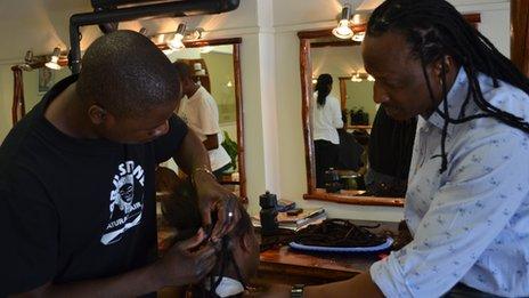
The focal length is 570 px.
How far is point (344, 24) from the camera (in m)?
2.309
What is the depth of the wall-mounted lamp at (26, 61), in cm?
313.1
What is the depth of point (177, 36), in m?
2.648
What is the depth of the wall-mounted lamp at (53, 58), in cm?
304.1
